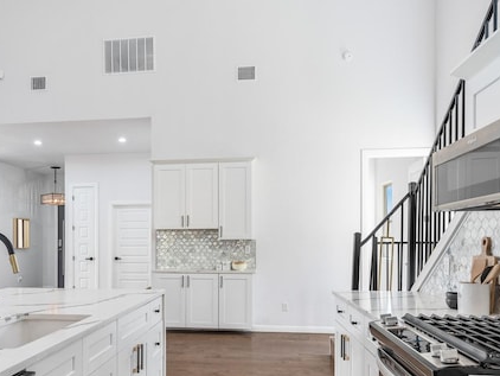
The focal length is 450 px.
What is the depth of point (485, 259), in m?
2.41
